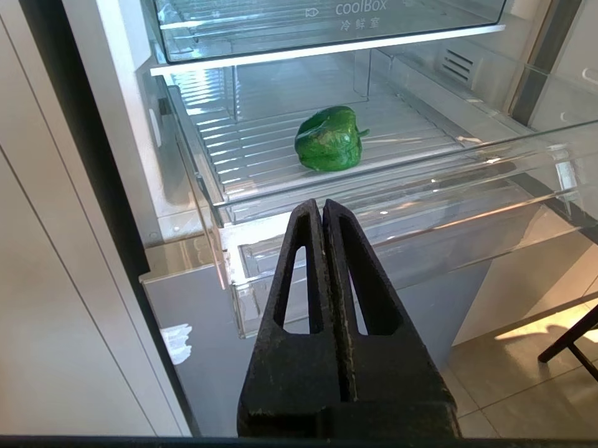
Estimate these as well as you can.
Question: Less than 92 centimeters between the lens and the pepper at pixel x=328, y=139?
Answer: yes

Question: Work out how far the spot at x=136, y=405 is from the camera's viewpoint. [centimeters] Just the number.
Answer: 73.8

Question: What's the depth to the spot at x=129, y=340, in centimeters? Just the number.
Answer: 62.9

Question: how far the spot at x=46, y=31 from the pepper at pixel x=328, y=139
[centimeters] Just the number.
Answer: 31.3

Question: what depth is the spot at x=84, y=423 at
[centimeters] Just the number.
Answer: 70.8

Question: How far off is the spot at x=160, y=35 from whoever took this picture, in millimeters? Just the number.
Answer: 397

